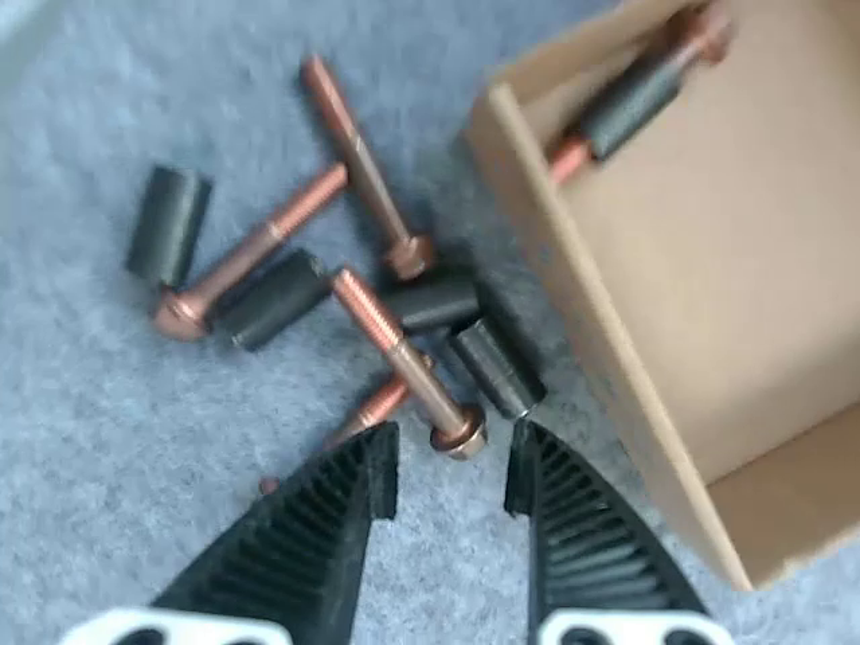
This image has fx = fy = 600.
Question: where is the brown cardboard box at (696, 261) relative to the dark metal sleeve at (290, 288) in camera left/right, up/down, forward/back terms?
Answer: Right: 13.3 cm, then up: 1.0 cm, then forward: 2.3 cm

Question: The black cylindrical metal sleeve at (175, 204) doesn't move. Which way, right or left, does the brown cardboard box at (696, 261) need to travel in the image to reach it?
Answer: Left

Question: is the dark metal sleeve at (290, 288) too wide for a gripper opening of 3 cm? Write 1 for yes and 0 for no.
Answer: 0

